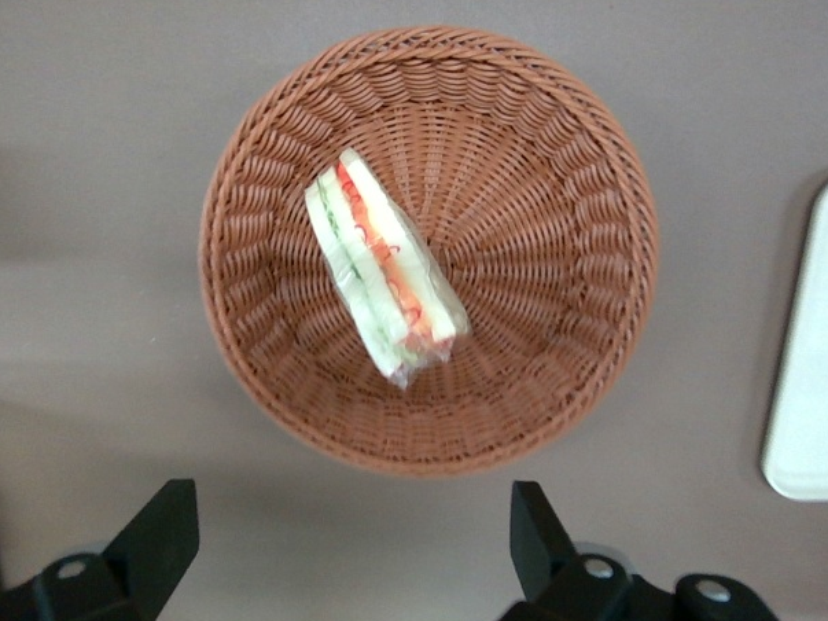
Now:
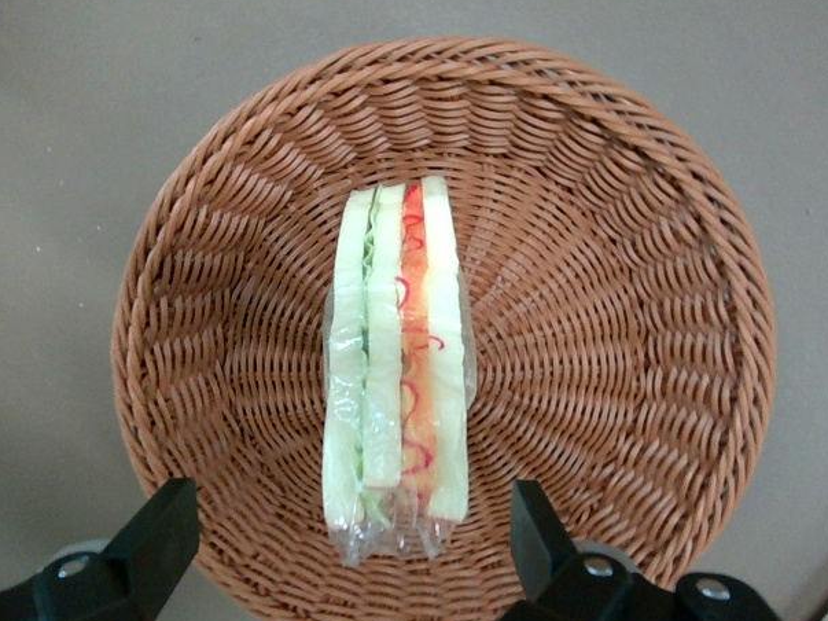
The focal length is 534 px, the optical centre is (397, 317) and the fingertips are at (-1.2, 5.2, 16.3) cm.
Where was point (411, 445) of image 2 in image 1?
[406, 311]
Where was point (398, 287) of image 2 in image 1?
[358, 231]
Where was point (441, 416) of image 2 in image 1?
[414, 286]
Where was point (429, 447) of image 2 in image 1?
[416, 306]
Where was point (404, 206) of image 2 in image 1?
[339, 180]
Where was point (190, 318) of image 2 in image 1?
[260, 325]
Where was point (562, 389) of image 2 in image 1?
[520, 260]
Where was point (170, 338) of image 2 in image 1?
[257, 342]
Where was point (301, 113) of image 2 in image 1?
[246, 164]
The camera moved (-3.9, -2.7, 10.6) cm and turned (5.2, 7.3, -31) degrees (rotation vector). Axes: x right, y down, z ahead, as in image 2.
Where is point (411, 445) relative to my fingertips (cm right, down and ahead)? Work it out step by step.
Match in image 1: (406, 311)
Lens distortion: small
Without the rotation = (406, 311) rotated by (-5.2, -7.3, 31) degrees = (330, 345)
Shift in y = 345 - 445 = -100 px
Pixels from centre = 345 - 317 = 28 px
Depth = (focal length * move down - pixels from centre * move ahead) / shift = (534 * (-2.7) - 28 * 10.6) / (-100) = (-1441.8 - 296.8) / (-100) = -1738.6 / (-100) = 17.4 cm
Right of the camera = (x - centre x) * depth / focal length = (411 - 397) * 17.4 / 534 = 0.5 cm
Down from the camera = (y - centre y) * depth / focal length = (445 - 317) * 17.4 / 534 = 4.2 cm
Offset = (right, down, depth) - fingertips = (0.5, 4.2, 17.4) - (-1.2, 5.2, 16.3) = (1.7, -1.0, 1.1) cm
Is that point where the fingertips would close? maybe
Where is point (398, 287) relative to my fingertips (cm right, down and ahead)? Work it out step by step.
Match in image 1: (358, 231)
Lens distortion: small
Without the rotation = (358, 231) rotated by (-5.2, -7.3, 31) degrees = (330, 251)
Shift in x = 330 - 398 = -68 px
Pixels from centre = 330 - 397 = -67 px
Depth = (focal length * move right - pixels from centre * move ahead) / shift = (534 * (-3.9) - (-67) * 10.6) / (-68) = (-2082.6 - (-710.2)) / (-68) = -1372.4 / (-68) = 20.2 cm
Right of the camera = (x - centre x) * depth / focal length = (398 - 397) * 20.2 / 534 = 0.0 cm
Down from the camera = (y - centre y) * depth / focal length = (287 - 317) * 20.2 / 534 = -1.1 cm
Offset = (right, down, depth) - fingertips = (0.0, -1.1, 20.2) - (-1.2, 5.2, 16.3) = (1.2, -6.3, 3.9) cm
Is that point where the fingertips would close? no
